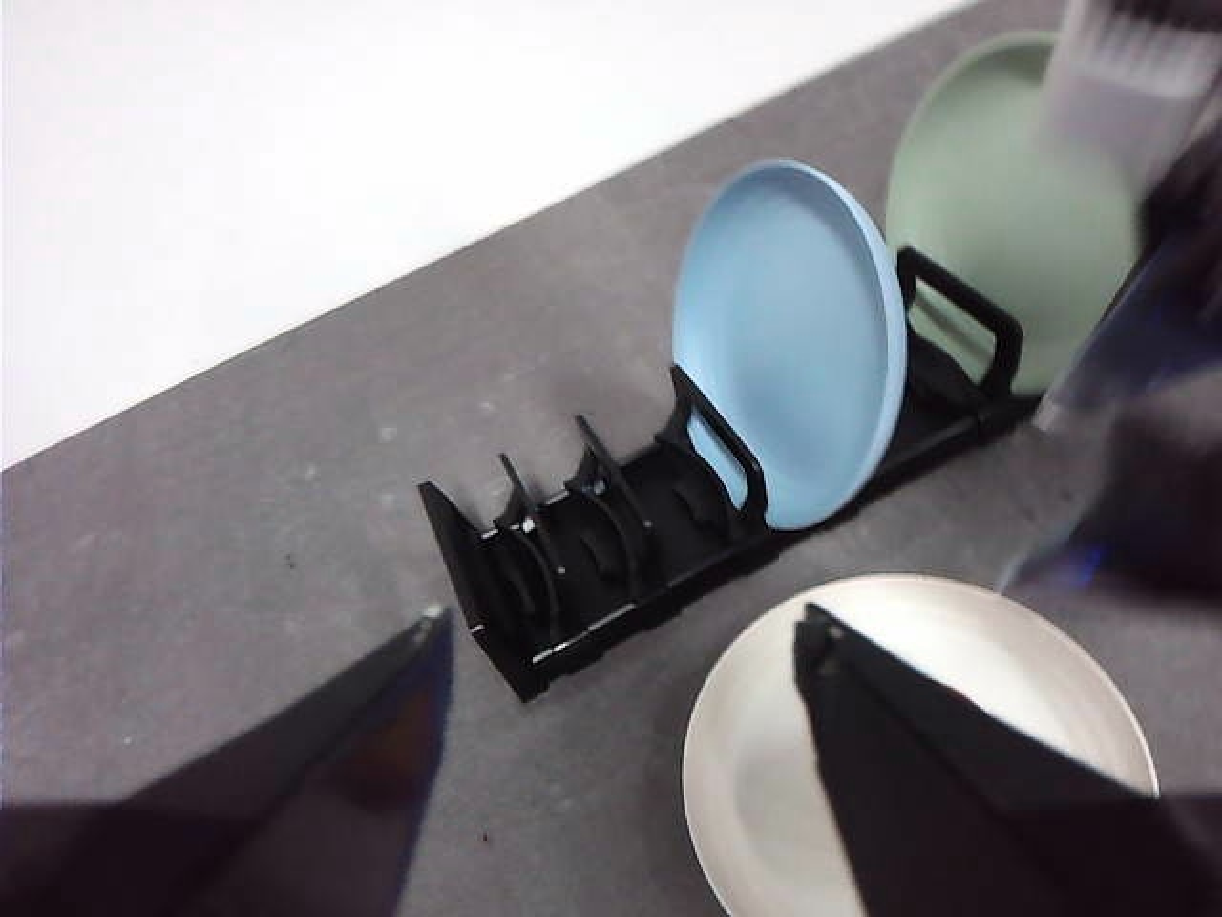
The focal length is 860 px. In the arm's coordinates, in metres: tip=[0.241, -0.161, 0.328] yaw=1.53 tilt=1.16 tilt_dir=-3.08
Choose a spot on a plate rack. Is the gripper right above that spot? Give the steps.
Plate rack: at (631, 554)
Where the gripper would land: below the picture
Gap right in the picture ≈ -0.062 m
Gap up in the picture ≈ 0.249 m
Picture right, in the arm's axes = (cos(yaw), sin(yaw)) = (cos(1.53), sin(1.53)) = (0.041, 0.999)
Picture up, in the arm's axes = (-sin(yaw), cos(yaw)) = (-0.999, 0.041)
Move = gap right × picture right + gap up × picture up = -0.062 × (0.041, 0.999) + 0.249 × (-0.999, 0.041) = (-0.251, -0.052) m
New position = tip + move = (0.241, -0.161) + (-0.251, -0.052) = (-0.010, -0.213) m
Length of the move = √((-0.251)² + (-0.052)²) = 0.256 m
Lined up (within 0.02 m)? 0.256 ≥ 0.02, so no
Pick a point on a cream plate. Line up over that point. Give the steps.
Cream plate: at (764, 767)
Where the gripper would land: below the picture
Gap right in the picture ≈ -0.001 m
Gap up in the picture ≈ 0.126 m
Picture right, in the arm's axes = (cos(yaw), sin(yaw)) = (cos(1.53), sin(1.53)) = (0.041, 0.999)
Picture up, in the arm's axes = (-sin(yaw), cos(yaw)) = (-0.999, 0.041)
Move = gap right × picture right + gap up × picture up = -0.001 × (0.041, 0.999) + 0.126 × (-0.999, 0.041) = (-0.126, 0.004) m
New position = tip + move = (0.241, -0.161) + (-0.126, 0.004) = (0.115, -0.157) m
Length of the move = √((-0.126)² + 0.004²) = 0.126 m
Lined up before the move (within 0.02 m)? 0.126 ≥ 0.02, so no
